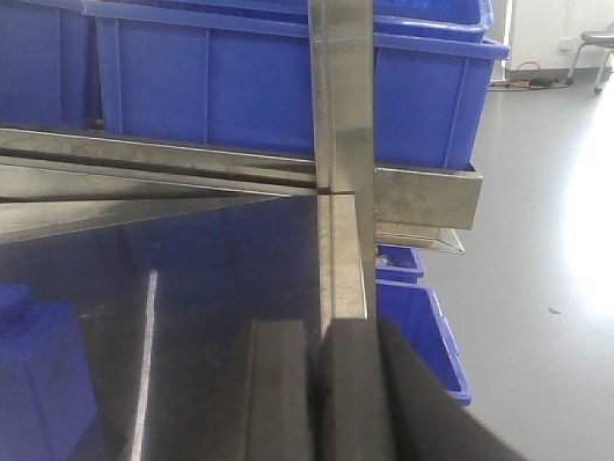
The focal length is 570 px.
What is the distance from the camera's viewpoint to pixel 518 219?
91.04 inches

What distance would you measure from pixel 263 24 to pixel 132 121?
192 mm

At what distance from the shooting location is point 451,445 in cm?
7.7

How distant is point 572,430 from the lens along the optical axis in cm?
127.3

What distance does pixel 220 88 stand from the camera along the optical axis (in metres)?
0.66

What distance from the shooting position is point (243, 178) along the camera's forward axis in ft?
2.18

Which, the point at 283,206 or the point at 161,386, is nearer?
the point at 161,386

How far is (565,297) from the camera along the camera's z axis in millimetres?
1774

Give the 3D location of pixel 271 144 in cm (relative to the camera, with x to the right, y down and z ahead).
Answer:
(-4.2, -10.3, 68.1)

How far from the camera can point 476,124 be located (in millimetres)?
671

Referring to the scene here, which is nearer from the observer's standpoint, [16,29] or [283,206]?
[283,206]

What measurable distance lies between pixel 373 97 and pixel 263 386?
0.52 metres

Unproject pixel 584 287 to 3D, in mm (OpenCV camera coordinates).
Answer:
(873, 180, 1817)

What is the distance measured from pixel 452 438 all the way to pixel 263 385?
1.18 inches

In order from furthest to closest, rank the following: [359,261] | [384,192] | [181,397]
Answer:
1. [384,192]
2. [359,261]
3. [181,397]

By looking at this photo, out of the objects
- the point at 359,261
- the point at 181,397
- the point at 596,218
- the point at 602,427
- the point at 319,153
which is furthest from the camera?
the point at 596,218

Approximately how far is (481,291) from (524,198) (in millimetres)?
844

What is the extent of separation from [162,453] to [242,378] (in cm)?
23.0

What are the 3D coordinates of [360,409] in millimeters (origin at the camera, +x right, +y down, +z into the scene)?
(8, 27, 89)

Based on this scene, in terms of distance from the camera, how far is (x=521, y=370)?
4.827 ft

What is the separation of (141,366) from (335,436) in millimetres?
302

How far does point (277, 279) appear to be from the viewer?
456 mm

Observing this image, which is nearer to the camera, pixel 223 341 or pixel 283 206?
pixel 223 341
